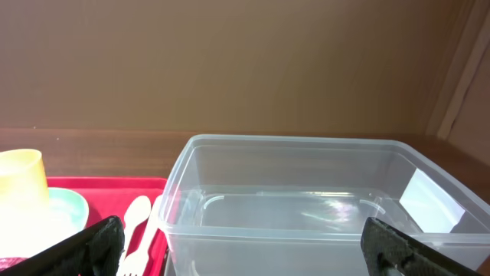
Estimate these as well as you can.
How far ahead along the tool axis is the white spoon at pixel 138,210 from the TCP?
A) 19.8 cm
B) 9.8 cm
C) 40.0 cm
D) 4.9 cm
-> A
how far ahead of the gripper tips is the yellow cup along its axis
A) 7.6 cm
B) 3.5 cm
C) 16.3 cm
-> C
Where is the yellow cup left-right relative to the gripper fingers, and how far?
A) right by 25.9 cm
B) left by 25.9 cm
-> B
